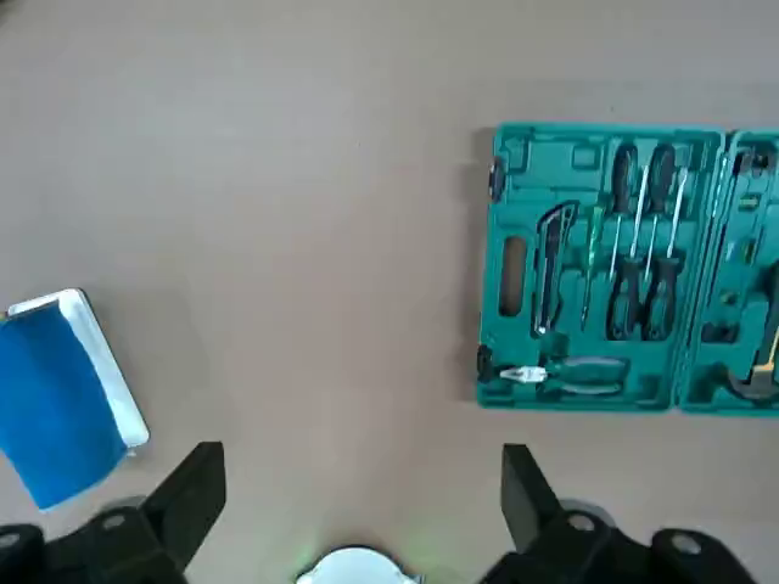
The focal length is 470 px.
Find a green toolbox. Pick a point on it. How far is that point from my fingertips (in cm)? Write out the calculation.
Where the fingertips would meet: at (366, 452), depth ≈ 15.6 cm
Green toolbox: at (631, 267), depth ≈ 56.9 cm
Forward = object depth - fingertip depth = 56.9 - 15.6 = 41.3 cm
Right of the fingertips ≈ 29.8 cm
Down from the fingertips ≈ -8.9 cm
Distance = √(forward² + right² + down²) = √(41.3² + 29.8² + (-8.9)²) = 51.7 cm
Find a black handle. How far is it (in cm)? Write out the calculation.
Pixel: (623, 315)
Edges: (618, 340), (635, 262)
Apparent size = √((635 - 618)² + (340 - 262)²) = 80 px
True size ≈ 10.1 cm
Distance = focal length · true size / apparent size = 470 · 10.1 / 80 = 59.3 cm
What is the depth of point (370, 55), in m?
0.537
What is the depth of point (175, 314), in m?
0.628
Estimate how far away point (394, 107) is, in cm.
55.1
